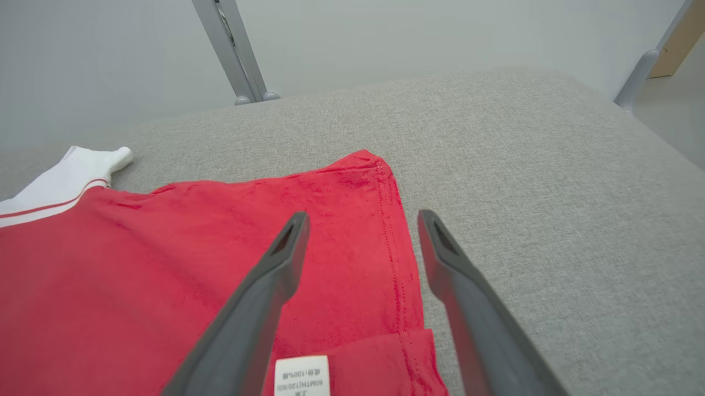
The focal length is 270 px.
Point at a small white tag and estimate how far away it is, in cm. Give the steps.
Pixel: (302, 380)
Edge pixels: (275, 375), (329, 375)
Size in the image = 329 − 275 = 54 px
Real size ≈ 2.6 cm
Depth = focal length × real size ÷ size in the image = 270 × 2.6 ÷ 54 = 13.0 cm
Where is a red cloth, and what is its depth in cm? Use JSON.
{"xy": [123, 270], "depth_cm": 18.7}
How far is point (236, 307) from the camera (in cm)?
6.5
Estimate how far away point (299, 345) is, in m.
0.15
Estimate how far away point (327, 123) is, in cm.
30.3
